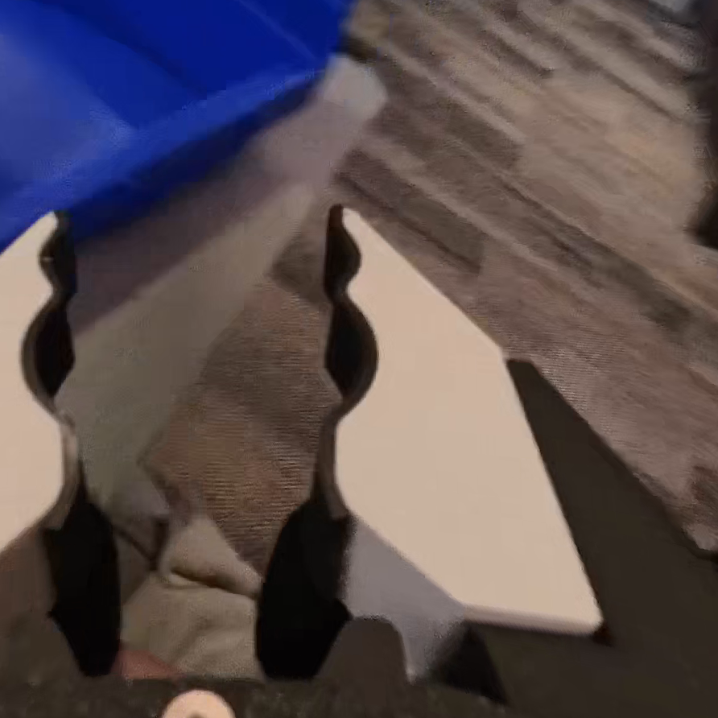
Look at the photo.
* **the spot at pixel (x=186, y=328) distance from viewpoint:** 25.0 centimeters
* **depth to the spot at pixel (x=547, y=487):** 8.4 centimeters
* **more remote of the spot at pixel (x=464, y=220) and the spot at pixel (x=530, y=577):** The spot at pixel (x=464, y=220)
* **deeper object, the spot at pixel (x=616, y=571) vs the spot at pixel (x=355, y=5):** The spot at pixel (x=355, y=5)
